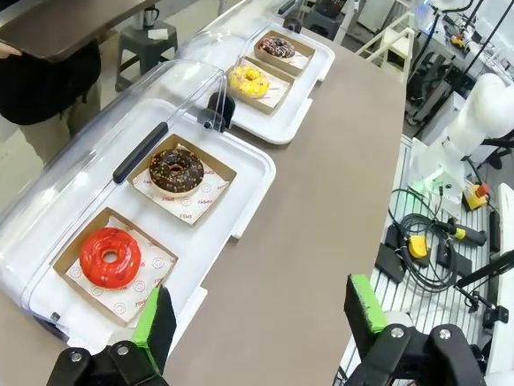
Question: If an outpainting tool extended the scene outward past the yellow sprinkled donut near (247, 80), away from the red-glazed donut near (116, 274), which border would grow, left or right?
Answer: right

Question: If detections are sorted by top-left-origin y in descending order, which comes first, the yellow sprinkled donut near (247, 80) or the chocolate donut near (176, 170)?
Answer: the chocolate donut

Question: Swinging the camera right or left: which one points it more away from the chocolate donut near (176, 170)?
Answer: right

Question: Bucketing x into two bins where bin 0 is the right half, which does the chocolate donut near (176, 170) fall in, column 1 or column 0?
Answer: column 1

Question: If the picture stays fixed, which way must the frame move to put the red-glazed donut near (116, 274) in the centre, left or right?
Answer: left

Question: Reading the image line by line, starting at the top like a page of text, which of the red-glazed donut near (116, 274) or the chocolate donut near (176, 170) comes earlier?
Answer: the chocolate donut

